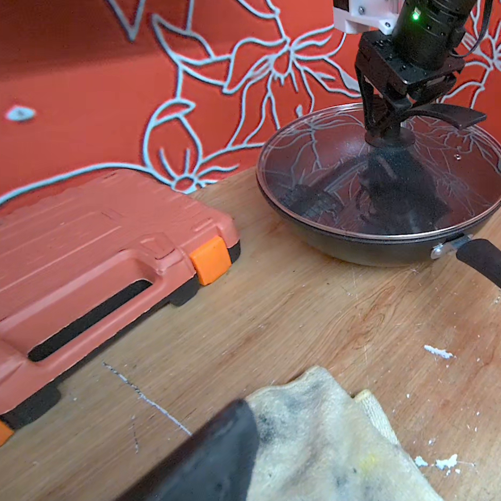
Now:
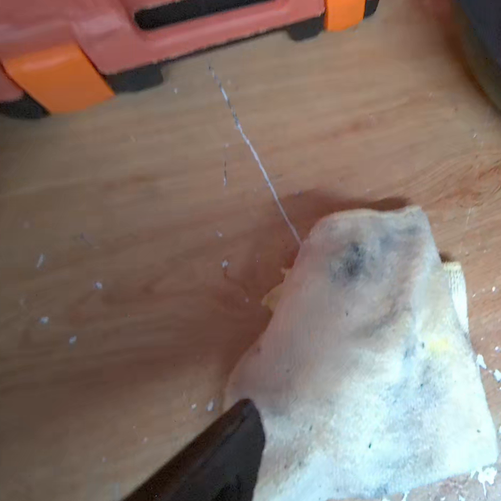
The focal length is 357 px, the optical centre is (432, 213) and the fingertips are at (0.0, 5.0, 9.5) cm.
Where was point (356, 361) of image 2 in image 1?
out of view
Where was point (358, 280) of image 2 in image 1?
[273, 444]
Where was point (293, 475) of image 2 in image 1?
out of view
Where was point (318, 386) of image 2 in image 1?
out of view
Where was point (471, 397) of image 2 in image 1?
[415, 490]
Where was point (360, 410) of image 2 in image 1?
out of view
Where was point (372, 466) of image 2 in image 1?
out of view
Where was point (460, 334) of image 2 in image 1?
[387, 444]
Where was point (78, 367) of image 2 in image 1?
out of view
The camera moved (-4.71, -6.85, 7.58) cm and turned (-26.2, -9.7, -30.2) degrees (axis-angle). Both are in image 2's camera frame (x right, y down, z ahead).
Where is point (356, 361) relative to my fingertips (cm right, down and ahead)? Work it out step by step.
Same point in image 1: out of view, so can't triangulate
Depth ~ 18.8 cm
Right of the camera ~ -4.0 cm
Down from the camera ~ 7.3 cm
Offset = (right, down, depth) - fingertips = (-4.0, 7.3, 18.8) - (0.0, 5.0, 9.5) = (-4.0, 2.3, 9.3) cm
Is that point where the fingertips would close? no
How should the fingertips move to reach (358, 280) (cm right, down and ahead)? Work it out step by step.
Same point in image 1: (273, 444)
Lens distortion: small, but non-square pixels can throw off triangulation
Depth ~ 20.2 cm
Right of the camera ~ -4.2 cm
Down from the camera ~ 3.5 cm
Offset = (right, down, depth) - fingertips = (-4.2, 3.5, 20.2) - (0.0, 5.0, 9.5) = (-4.2, -1.5, 10.7) cm
Is that point where the fingertips would close? no
